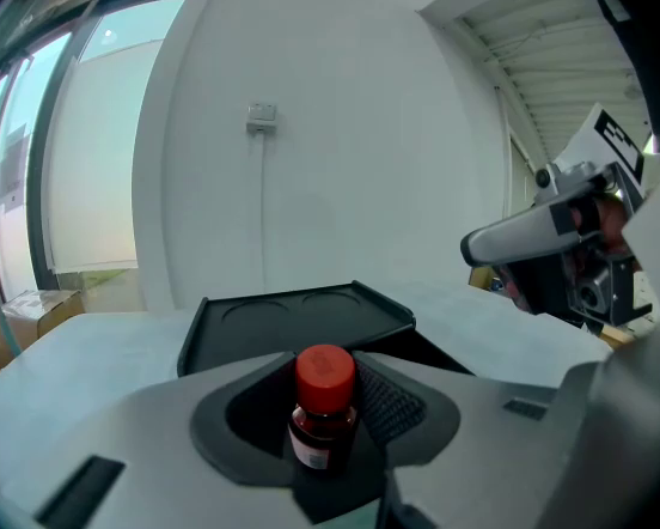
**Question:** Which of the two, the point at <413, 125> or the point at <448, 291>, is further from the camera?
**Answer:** the point at <413, 125>

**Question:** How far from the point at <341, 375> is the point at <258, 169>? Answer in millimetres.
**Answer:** approx. 562 mm

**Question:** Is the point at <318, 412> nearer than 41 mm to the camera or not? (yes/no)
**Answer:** no

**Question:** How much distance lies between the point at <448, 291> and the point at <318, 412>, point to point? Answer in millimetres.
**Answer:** approx. 585 mm

